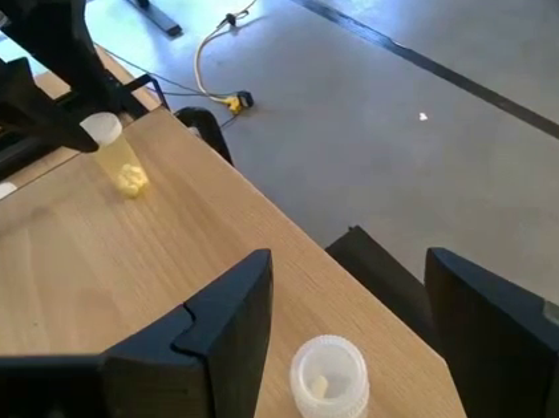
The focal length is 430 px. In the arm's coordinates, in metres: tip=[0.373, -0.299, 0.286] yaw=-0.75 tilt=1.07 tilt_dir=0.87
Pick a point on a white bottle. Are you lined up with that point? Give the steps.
White bottle: pixel (327, 380)
Going straight down, the gripper lands at: (359, 373)
Gap right in the picture: about -0.014 m
Gap up in the picture: about -0.002 m
Picture right, in the arm's axes = (cos(yaw), sin(yaw)) = (cos(-0.75), sin(-0.75)) = (0.732, -0.682)
Picture up, in the arm's axes = (-sin(yaw), cos(yaw)) = (0.682, 0.732)
Move = gap right * picture right + gap up * picture up = -0.014 * (0.732, -0.682) + (-0.002) * (0.682, 0.732) = (-0.012, 0.008) m
Goal = tip + move = (0.373, -0.299) + (-0.012, 0.008) = (0.361, -0.291) m
Distance to move = sqrt((-0.012)^2 + 0.008^2) = 0.014 m
Lined up (within 0.02 m)? 0.014 < 0.02, so yes
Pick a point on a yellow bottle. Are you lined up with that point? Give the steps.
Yellow bottle: pixel (121, 153)
Going straight down, the gripper lands at: (359, 373)
Gap right in the picture: about -0.150 m
Gap up in the picture: about 0.150 m
Picture right, in the arm's axes = (cos(yaw), sin(yaw)) = (cos(-0.75), sin(-0.75)) = (0.732, -0.682)
Picture up, in the arm's axes = (-sin(yaw), cos(yaw)) = (0.682, 0.732)
Move = gap right * picture right + gap up * picture up = -0.150 * (0.732, -0.682) + 0.150 * (0.682, 0.732) = (-0.007, 0.212) m
Goal = tip + move = (0.373, -0.299) + (-0.007, 0.212) = (0.366, -0.087) m
Distance to move = sqrt((-0.007)^2 + 0.212^2) = 0.212 m
Lined up (within 0.02 m)? 0.212 >= 0.02, so no
